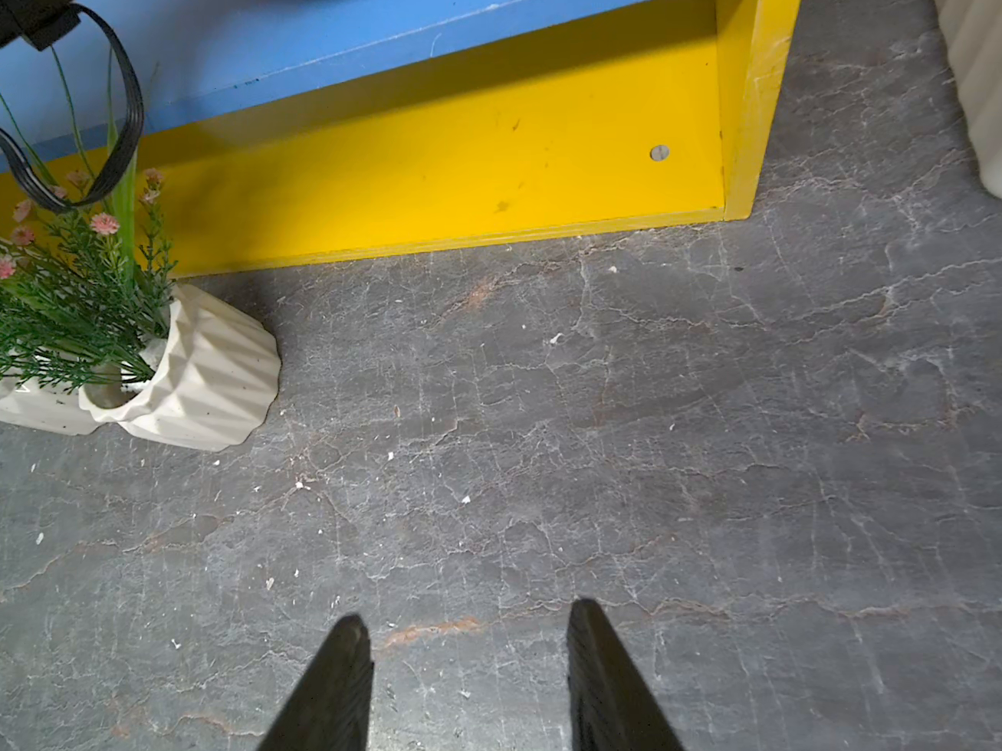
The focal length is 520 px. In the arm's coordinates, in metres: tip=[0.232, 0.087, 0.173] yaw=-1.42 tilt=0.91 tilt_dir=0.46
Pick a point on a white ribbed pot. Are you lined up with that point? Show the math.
White ribbed pot: pixel (201, 404)
Spot straight below the gripper: (589, 615)
Offset right in the image ≈ -0.205 m
Offset up in the image ≈ 0.102 m
Image right, in the arm's axes = (cos(yaw), sin(yaw)) = (cos(-1.42), sin(-1.42)) = (0.150, -0.989)
Image up, in the arm's axes = (-sin(yaw), cos(yaw)) = (0.989, 0.150)
Move = offset right · image right + offset up · image up = -0.205 · (0.150, -0.989) + 0.102 · (0.989, 0.150) = (0.070, 0.218) m
New position = tip + move = (0.232, 0.087) + (0.070, 0.218) = (0.302, 0.305) m
Length of the move = √(0.070² + 0.218²) = 0.229 m
Lined up (within 0.02 m)? 0.229 ≥ 0.02, so no
